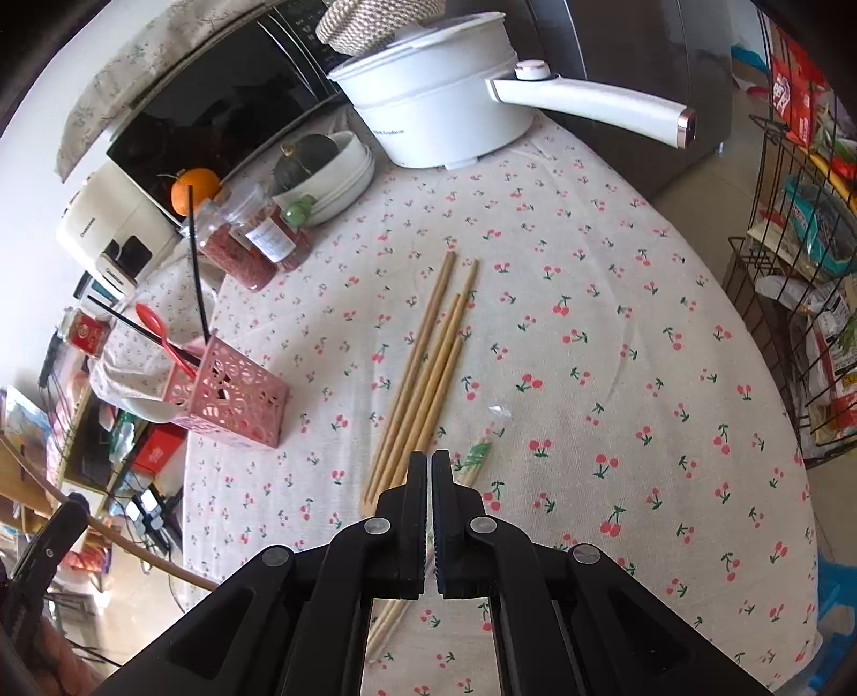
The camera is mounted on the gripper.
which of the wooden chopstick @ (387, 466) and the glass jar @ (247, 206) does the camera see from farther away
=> the glass jar
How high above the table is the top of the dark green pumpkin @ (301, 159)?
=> 4.6 inches
